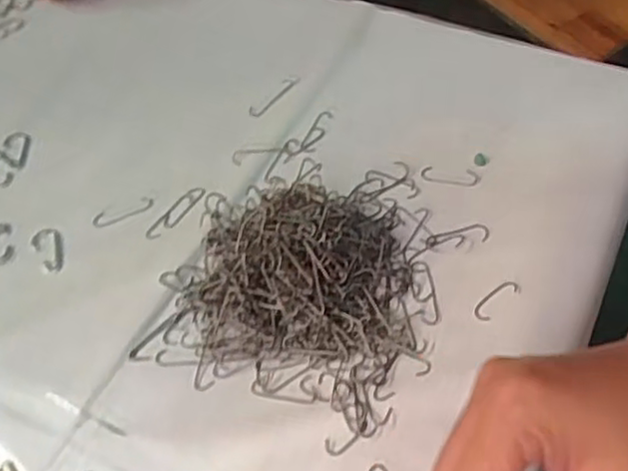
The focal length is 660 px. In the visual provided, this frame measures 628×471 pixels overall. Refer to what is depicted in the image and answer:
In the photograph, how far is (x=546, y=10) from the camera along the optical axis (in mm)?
782

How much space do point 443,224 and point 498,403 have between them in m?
0.245

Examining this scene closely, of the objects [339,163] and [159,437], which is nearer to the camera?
[159,437]

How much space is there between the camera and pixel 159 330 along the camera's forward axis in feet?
1.502

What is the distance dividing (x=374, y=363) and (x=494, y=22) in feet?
1.905

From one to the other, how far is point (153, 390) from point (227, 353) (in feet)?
0.154

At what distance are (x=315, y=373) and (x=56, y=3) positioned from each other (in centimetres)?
45.8

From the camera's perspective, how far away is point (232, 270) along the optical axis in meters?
0.437

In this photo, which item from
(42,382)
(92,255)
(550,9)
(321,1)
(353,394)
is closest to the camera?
(353,394)

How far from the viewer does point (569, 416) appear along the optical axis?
0.212 metres

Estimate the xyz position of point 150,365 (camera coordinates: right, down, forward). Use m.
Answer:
(-0.095, 0.078, 0.447)

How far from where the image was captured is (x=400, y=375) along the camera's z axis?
404 mm

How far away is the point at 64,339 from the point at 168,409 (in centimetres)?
9.2

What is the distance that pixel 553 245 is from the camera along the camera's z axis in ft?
1.402

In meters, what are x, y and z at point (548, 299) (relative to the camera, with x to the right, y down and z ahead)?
(0.151, 0.042, 0.408)

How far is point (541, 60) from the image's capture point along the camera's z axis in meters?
0.520

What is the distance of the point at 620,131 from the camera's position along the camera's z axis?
1.569ft

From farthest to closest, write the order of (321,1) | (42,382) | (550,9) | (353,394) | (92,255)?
1. (550,9)
2. (321,1)
3. (92,255)
4. (42,382)
5. (353,394)

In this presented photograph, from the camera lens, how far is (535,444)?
0.212 metres

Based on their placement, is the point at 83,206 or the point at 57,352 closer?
the point at 57,352

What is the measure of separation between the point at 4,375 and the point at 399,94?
32.8cm

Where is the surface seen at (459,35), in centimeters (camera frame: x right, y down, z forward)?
(12.8, -17.6, 55.2)
